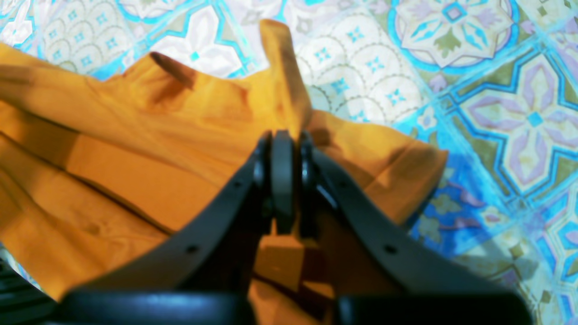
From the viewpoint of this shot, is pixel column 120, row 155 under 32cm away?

Yes

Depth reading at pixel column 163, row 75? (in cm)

16.9cm.

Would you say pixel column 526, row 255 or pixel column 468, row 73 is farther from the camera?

Pixel column 468, row 73 is deeper.

